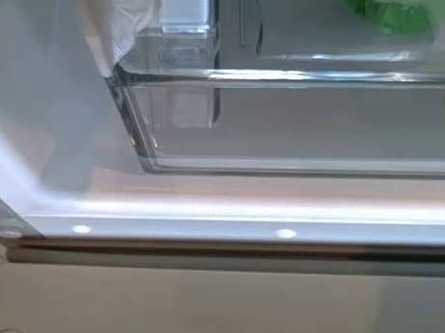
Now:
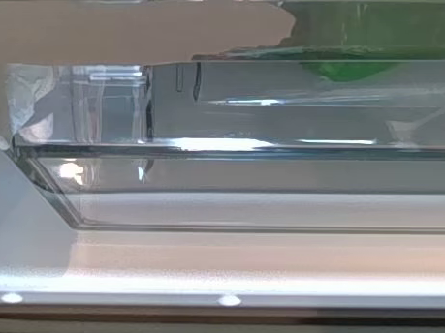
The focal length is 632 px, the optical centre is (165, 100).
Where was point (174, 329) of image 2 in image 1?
[228, 262]
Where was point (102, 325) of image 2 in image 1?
[159, 258]
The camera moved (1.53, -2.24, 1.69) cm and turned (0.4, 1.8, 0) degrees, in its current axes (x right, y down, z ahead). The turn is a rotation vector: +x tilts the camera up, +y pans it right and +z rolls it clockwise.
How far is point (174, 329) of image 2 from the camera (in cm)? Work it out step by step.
Same point in image 1: (228, 262)
Lens distortion: small
Corrected for the turn = (228, 262) rotated by (-0.4, -1.8, 0) degrees = (208, 266)
Shift in y = 266 - 329 = -63 px
Pixels from centre = 266 - 100 = 166 px
Depth = (focal length × move down - pixels from centre × move ahead) / shift = (632 × (-2.24) - 166 × 1.69) / (-63) = (-1415.68 - 280.54) / (-63) = -1696.22 / (-63) = 26.9 cm
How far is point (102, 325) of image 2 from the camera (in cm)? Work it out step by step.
Same point in image 1: (159, 258)
Lens distortion: small
Corrected for the turn = (159, 258) rotated by (-0.4, -1.8, 0) degrees = (139, 263)
Shift in y = 263 - 325 = -62 px
Pixels from centre = 263 - 100 = 163 px
Depth = (focal length × move down - pixels from centre × move ahead) / shift = (632 × (-2.24) - 163 × 1.69) / (-62) = (-1415.68 - 275.47) / (-62) = -1691.15 / (-62) = 27.3 cm
